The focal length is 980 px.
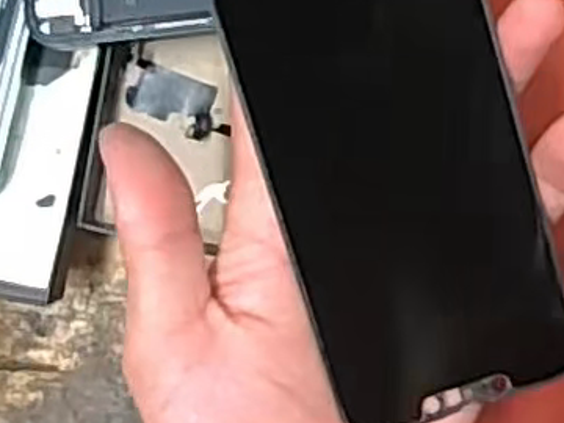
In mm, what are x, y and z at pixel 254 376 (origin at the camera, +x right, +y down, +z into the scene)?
(-7, 43, 260)

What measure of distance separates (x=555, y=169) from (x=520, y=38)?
36 millimetres

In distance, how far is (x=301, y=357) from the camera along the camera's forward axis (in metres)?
0.27

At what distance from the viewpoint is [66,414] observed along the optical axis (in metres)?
0.36

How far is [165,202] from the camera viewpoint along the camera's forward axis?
256mm

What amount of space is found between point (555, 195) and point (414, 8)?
0.205 feet

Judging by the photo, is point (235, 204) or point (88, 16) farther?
point (88, 16)

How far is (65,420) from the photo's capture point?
0.36 meters

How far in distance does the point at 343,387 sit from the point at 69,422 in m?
0.13

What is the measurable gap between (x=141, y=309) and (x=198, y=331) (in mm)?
16

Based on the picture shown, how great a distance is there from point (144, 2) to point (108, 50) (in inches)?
0.82

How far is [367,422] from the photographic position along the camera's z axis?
0.27 metres

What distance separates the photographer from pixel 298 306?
0.27m

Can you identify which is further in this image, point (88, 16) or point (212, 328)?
point (88, 16)

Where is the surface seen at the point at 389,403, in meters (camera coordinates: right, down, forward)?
(0.029, 0.052, 0.270)

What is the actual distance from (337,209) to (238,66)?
46 mm

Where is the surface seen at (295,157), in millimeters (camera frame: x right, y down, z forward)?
(3, -14, 258)

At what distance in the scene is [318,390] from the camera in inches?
10.56

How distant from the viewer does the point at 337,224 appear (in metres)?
0.26

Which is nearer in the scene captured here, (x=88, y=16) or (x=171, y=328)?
(x=171, y=328)

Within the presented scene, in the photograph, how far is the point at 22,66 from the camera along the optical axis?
33.4 centimetres
